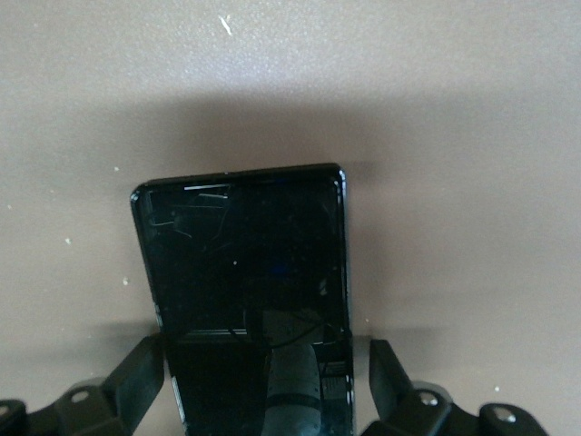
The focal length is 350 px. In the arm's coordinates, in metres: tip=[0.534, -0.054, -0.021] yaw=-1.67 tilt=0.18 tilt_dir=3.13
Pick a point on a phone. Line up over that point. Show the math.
Phone: pixel (245, 249)
Spot straight below the gripper: (269, 347)
Offset right in the picture ≈ -0.005 m
Offset up in the picture ≈ 0.060 m
Picture right, in the arm's axes = (cos(yaw), sin(yaw)) = (cos(-1.67), sin(-1.67)) = (-0.099, -0.995)
Picture up, in the arm's axes = (-sin(yaw), cos(yaw)) = (0.995, -0.099)
Move = offset right × picture right + offset up × picture up = -0.005 × (-0.099, -0.995) + 0.060 × (0.995, -0.099) = (0.060, -0.001) m
Goal = tip + move = (0.534, -0.054) + (0.060, -0.001) = (0.594, -0.055) m
Length of the move = √(0.060² + (-0.001)²) = 0.060 m
Lined up to begin with (within 0.02 m)? 0.060 ≥ 0.02, so no
